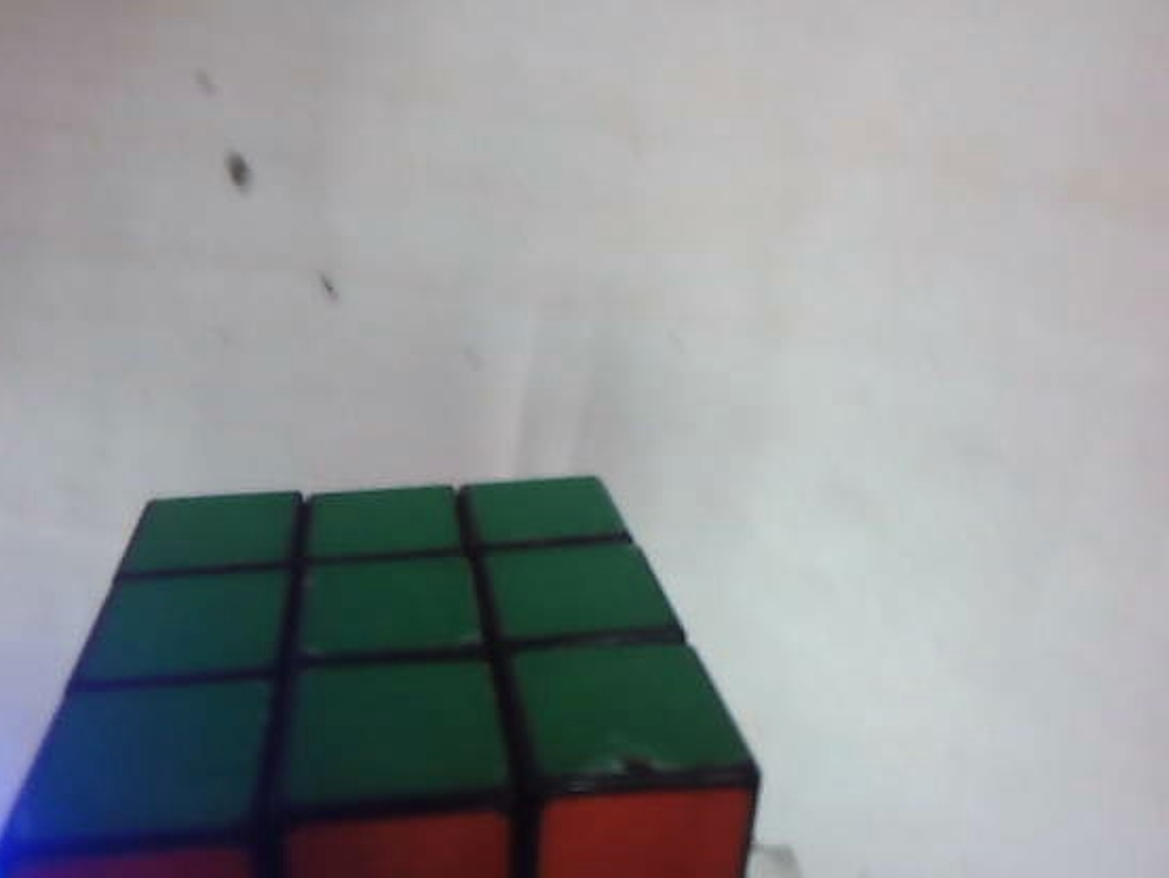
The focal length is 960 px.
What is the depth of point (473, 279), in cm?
17.2
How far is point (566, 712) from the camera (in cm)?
8.2
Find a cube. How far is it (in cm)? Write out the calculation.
Pixel: (642, 765)
Edge pixels: (539, 803), (754, 787)
Size in pixels = sqrt((754 - 539)**2 + (803 - 787)**2) = 216 px
True size ~ 1.7 cm
Distance from the camera = focal length * true size / size in pixels = 960 * 1.7 / 216 = 7.6 cm
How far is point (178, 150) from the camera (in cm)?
17.0
